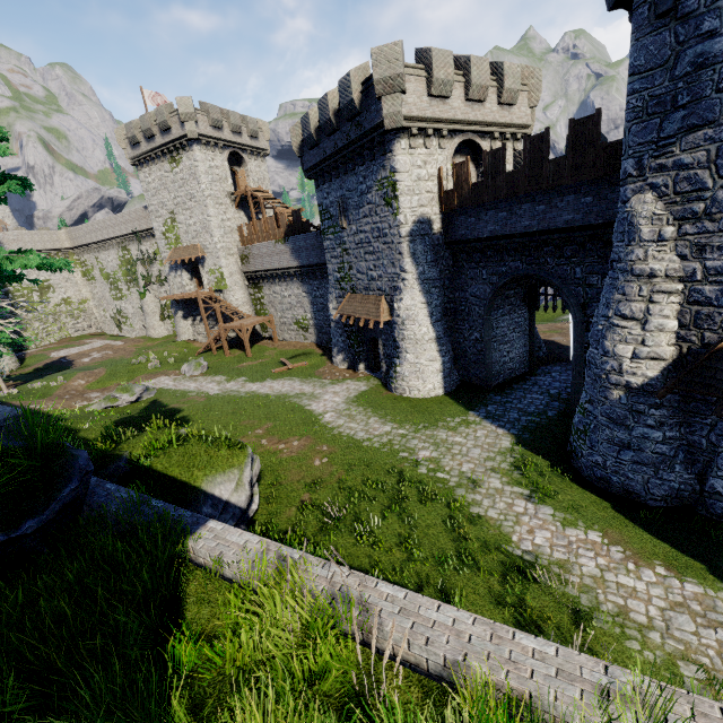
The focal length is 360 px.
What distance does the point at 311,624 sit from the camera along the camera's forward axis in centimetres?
380

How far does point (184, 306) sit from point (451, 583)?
42.4m

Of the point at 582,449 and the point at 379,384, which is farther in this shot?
the point at 379,384

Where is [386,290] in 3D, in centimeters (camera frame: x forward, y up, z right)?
(2161, 422, 152)

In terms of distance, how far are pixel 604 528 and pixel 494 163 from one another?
1505 centimetres

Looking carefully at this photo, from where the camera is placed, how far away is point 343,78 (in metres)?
18.2

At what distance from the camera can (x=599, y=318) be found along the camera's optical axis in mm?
11586

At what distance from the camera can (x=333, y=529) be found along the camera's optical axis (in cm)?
1198

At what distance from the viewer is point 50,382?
31734mm

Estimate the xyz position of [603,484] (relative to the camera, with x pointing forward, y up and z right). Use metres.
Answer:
(12.09, -4.10, 8.11)

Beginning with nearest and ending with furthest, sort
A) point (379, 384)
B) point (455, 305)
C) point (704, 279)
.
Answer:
1. point (704, 279)
2. point (455, 305)
3. point (379, 384)

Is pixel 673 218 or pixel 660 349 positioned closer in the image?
pixel 673 218

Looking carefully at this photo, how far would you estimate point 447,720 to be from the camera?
3.08 metres

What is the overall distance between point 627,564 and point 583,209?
479 inches

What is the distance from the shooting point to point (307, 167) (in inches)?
973

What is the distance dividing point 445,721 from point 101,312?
6926cm

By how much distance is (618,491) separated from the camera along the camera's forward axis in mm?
11773

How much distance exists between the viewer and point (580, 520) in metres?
11.0

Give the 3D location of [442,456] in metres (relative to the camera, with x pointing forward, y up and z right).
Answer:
(15.12, -3.99, 3.38)

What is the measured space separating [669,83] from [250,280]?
36.6 meters

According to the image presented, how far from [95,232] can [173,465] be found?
180ft

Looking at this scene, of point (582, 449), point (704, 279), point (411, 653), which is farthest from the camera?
point (582, 449)

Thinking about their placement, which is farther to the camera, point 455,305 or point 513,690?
point 455,305
